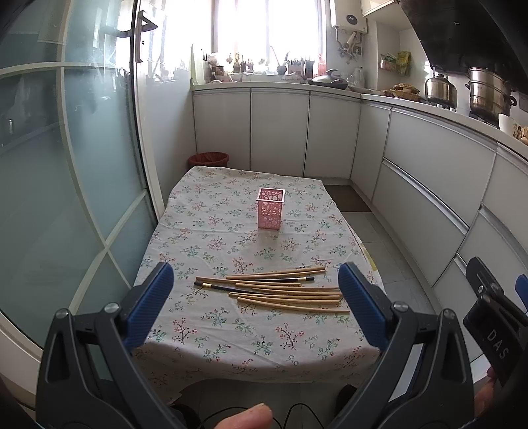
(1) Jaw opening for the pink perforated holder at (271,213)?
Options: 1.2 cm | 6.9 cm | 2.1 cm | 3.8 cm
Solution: 6.9 cm
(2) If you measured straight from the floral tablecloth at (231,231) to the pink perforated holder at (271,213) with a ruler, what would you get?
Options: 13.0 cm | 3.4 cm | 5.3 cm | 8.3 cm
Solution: 13.0 cm
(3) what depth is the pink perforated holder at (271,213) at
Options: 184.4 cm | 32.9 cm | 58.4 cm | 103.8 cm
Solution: 58.4 cm
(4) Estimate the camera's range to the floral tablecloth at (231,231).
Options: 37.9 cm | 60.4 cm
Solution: 60.4 cm
